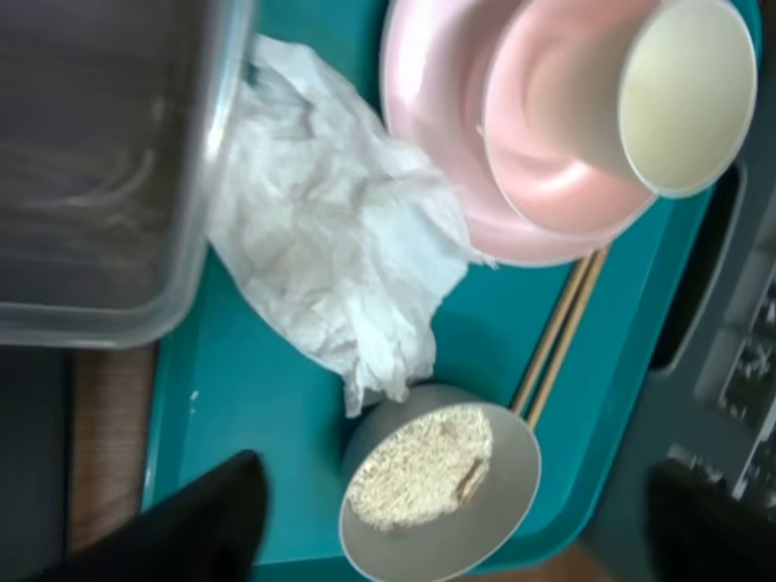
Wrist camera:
Please state the horizontal and vertical adjustment that aligns the gripper's axis with the white cup. Just 7.2 centimeters right and 5.3 centimeters up.
You're looking through the wrist camera. How would you move to aim straight at the bowl @ [427, 552]? 1.9 centimeters left and 20.9 centimeters down, then it's aligned.
How far in the gripper's pointing direction does the white cup lie beyond the fingertips? 14.6 centimeters ahead.
In the direction the gripper is pointing, how far off is the bowl @ [427, 552]? 14.5 centimeters forward.
